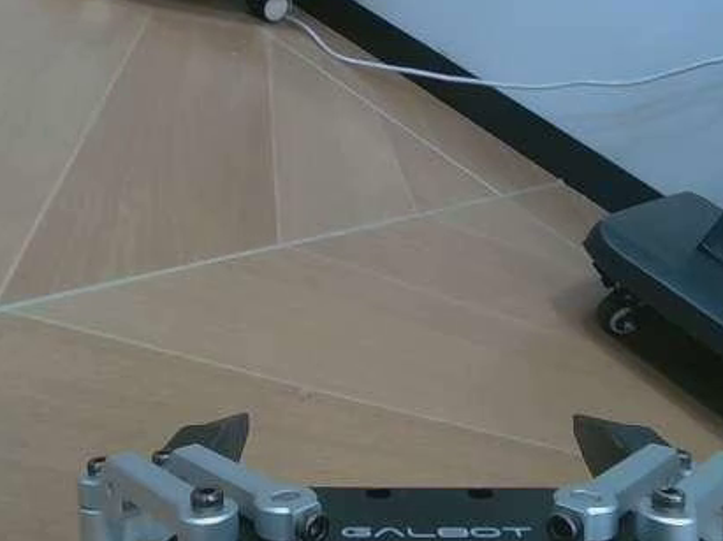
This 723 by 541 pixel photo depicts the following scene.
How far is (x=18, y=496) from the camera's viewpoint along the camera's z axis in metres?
0.246

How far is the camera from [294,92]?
780 mm

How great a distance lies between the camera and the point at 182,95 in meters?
0.628

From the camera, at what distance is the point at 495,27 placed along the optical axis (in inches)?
39.98

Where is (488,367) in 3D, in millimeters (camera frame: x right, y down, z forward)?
(85, 66, 462)

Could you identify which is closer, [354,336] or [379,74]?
[354,336]

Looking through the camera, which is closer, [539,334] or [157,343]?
[157,343]

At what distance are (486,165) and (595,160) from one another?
19.2cm

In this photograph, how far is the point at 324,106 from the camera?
2.580 ft

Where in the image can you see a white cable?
[526, 86]

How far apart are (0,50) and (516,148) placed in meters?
0.702

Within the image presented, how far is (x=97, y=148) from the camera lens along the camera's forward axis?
0.478 m

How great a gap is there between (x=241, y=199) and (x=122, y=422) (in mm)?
247

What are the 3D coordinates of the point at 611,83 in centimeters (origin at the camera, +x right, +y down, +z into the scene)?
(33.2, -25.0, 90.6)

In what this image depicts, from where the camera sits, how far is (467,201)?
2.398 ft

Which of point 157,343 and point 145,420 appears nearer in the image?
point 145,420

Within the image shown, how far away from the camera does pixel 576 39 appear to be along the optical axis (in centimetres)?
95.6

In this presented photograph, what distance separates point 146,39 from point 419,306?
0.425 meters
